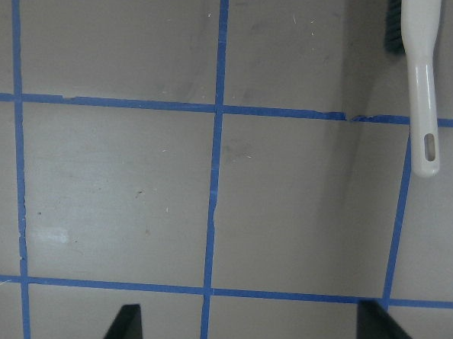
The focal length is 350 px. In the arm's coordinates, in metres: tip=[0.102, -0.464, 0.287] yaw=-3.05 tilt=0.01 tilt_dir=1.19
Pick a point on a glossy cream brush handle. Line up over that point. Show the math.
Glossy cream brush handle: pixel (421, 14)
Spot straight below the gripper: (232, 202)
Offset right in the picture ≈ 0.189 m
Offset up in the picture ≈ 0.200 m
Picture right, in the arm's axes = (cos(yaw), sin(yaw)) = (cos(-3.05), sin(-3.05)) = (-0.996, -0.091)
Picture up, in the arm's axes = (-sin(yaw), cos(yaw)) = (0.091, -0.996)
Move = offset right × picture right + offset up × picture up = 0.189 × (-0.996, -0.091) + 0.200 × (0.091, -0.996) = (-0.170, -0.216) m
New position = tip + move = (0.102, -0.464) + (-0.170, -0.216) = (-0.068, -0.680) m
Length of the move = √((-0.170)² + (-0.216)²) = 0.275 m
Lined up already (within 0.02 m)? 0.275 ≥ 0.02, so no
